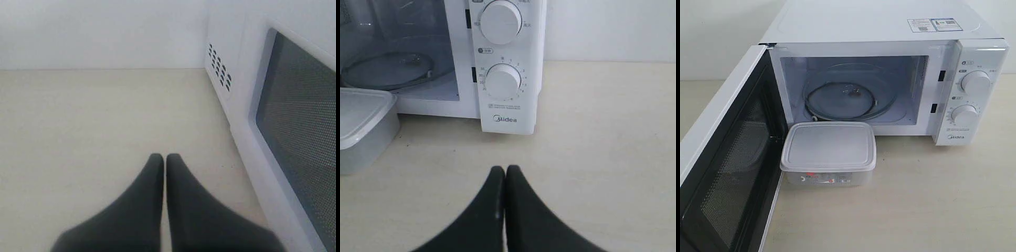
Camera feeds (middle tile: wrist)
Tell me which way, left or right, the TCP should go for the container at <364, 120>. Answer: Left
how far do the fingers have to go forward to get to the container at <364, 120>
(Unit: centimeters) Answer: Approximately 22.8 cm
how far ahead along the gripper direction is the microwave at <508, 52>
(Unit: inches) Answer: Approximately 8.5 in
